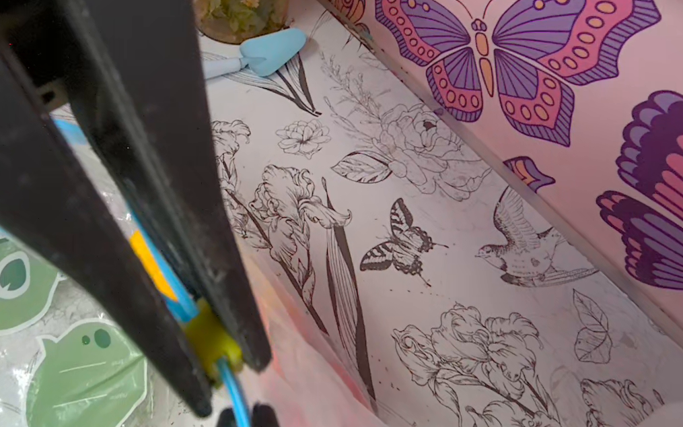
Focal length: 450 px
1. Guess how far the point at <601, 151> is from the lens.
50.4 cm.
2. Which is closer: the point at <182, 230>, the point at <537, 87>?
The point at <182, 230>.
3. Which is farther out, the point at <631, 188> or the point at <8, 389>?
The point at <631, 188>.
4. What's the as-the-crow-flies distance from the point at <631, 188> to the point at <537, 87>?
12.4 cm.
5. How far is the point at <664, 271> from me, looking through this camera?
51.0 cm.
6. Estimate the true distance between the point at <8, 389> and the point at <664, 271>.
60.6 cm.
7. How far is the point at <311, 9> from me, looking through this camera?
67.7 cm.
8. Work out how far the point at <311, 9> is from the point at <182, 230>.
66.8 cm.
